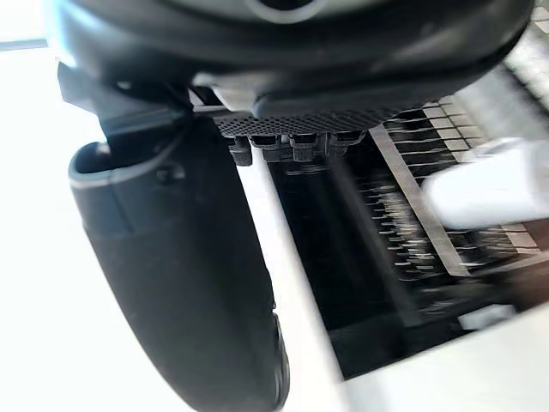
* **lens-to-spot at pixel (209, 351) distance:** 2.6 inches.
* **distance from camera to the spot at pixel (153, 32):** 1.6 inches.
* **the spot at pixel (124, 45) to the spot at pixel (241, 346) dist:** 2.7 inches.
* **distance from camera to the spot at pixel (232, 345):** 2.6 inches.
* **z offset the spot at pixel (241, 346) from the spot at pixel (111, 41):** 1.1 inches.
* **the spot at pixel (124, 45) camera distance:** 1.7 inches.
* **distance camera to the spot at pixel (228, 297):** 2.4 inches.
